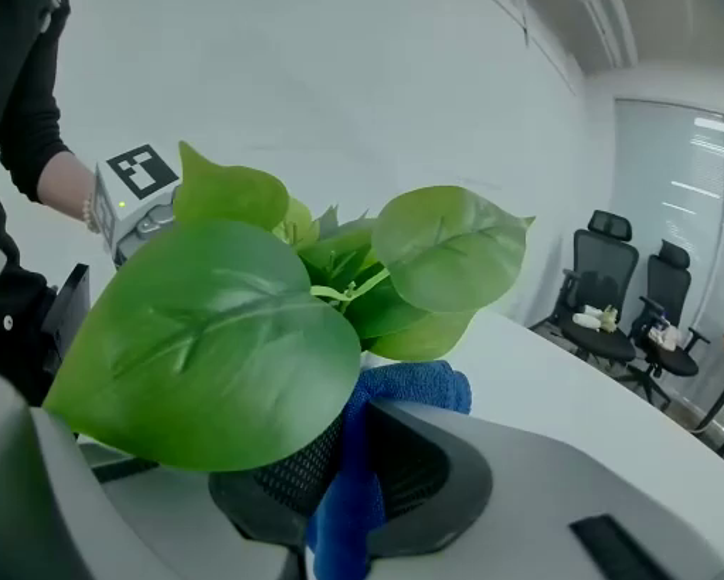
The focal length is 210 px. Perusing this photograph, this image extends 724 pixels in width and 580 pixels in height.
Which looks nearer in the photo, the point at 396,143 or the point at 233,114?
the point at 233,114

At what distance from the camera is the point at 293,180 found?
1.710ft

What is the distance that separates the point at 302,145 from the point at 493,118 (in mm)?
861

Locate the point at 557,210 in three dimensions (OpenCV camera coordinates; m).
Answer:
(1.492, -0.606, 1.236)

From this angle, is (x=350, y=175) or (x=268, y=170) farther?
(x=350, y=175)

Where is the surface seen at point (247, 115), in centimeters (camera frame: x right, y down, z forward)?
(-28.8, -43.4, 40.9)

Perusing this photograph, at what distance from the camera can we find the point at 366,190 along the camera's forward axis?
0.616m

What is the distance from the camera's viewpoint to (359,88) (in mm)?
485

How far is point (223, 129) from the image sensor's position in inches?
15.69

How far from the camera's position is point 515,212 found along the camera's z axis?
3.237 feet

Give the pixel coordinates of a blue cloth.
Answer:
(344, 494)

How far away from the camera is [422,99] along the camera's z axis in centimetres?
56.7

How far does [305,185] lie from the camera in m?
0.538

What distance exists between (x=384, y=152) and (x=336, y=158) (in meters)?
0.160

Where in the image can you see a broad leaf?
[210,345]

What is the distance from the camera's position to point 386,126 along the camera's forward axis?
0.562 m

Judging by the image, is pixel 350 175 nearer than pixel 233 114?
No

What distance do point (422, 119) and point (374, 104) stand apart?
186 millimetres

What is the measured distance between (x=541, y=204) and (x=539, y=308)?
1069mm
